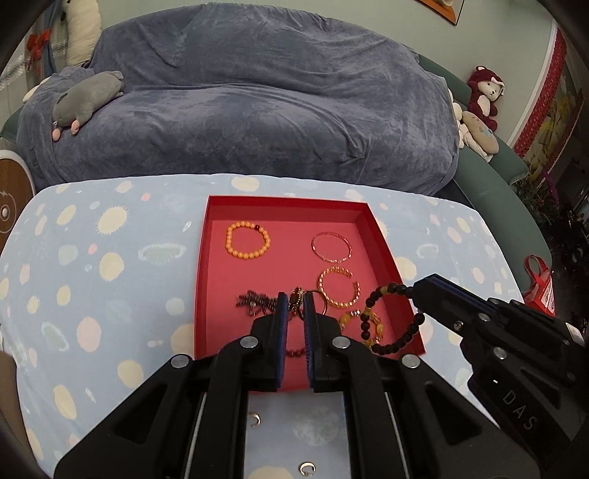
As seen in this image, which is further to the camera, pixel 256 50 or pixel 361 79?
pixel 361 79

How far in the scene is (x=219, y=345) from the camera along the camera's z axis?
219 mm

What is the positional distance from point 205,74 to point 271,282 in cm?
108.3

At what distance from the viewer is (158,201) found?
1.070 feet

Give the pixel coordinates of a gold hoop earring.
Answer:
(299, 297)

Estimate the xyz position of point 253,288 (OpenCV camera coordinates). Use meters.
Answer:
(-0.051, 0.060, 0.271)

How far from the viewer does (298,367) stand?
220 millimetres

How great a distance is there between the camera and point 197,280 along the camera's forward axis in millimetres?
212

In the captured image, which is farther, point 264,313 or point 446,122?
point 446,122

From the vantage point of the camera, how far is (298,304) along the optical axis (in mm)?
261

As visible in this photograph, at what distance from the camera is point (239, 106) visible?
0.713 meters

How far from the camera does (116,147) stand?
585mm

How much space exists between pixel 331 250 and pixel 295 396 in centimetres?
20.7

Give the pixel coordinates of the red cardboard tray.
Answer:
(383, 243)

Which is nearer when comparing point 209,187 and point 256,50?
point 209,187

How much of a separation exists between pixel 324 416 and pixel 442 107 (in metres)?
1.484

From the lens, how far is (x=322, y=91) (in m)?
0.944

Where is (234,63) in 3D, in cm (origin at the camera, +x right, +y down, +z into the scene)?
(-29.0, -83.8, 81.3)

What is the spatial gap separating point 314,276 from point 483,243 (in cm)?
49.2
